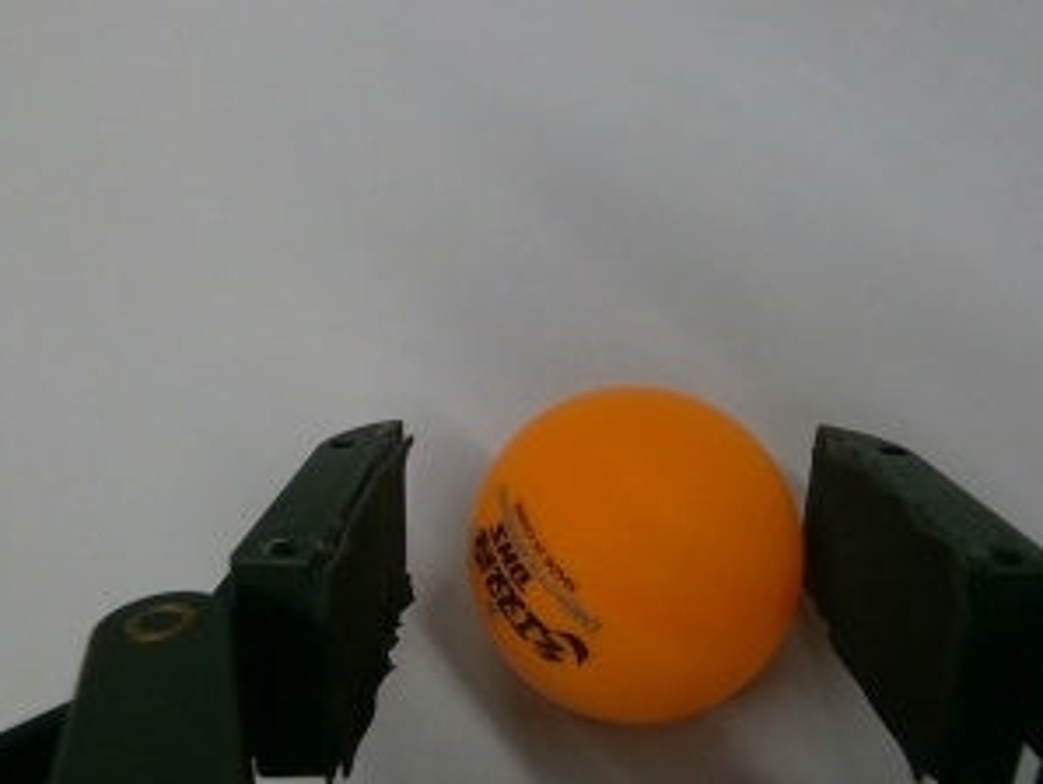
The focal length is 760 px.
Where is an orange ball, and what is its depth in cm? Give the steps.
Pixel: (638, 558)
Edge pixels: (470, 556), (803, 556)
Span in pixels = 803 − 470 = 333 px
True span ≈ 3.6 cm
Distance from the camera = focal length × true span / span in pixels = 760 × 3.6 / 333 = 8.2 cm
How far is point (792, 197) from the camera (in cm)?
13.4
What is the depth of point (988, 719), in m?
0.065
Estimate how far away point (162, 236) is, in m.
0.139
